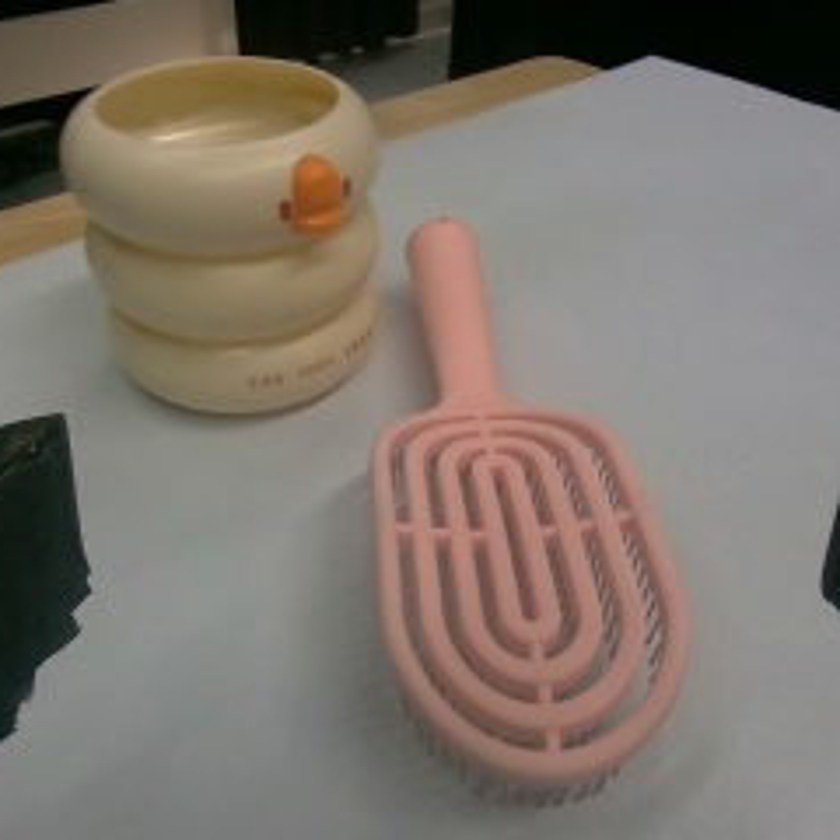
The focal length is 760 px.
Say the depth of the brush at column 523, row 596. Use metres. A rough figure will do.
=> The camera is 0.19 m from the brush at column 523, row 596.
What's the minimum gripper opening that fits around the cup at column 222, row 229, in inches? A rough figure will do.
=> I'd put it at 4 in.
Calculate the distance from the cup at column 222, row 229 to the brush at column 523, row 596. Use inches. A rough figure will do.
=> Around 5 in, point to point.
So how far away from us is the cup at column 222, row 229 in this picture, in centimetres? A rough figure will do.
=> The depth is 22 cm.
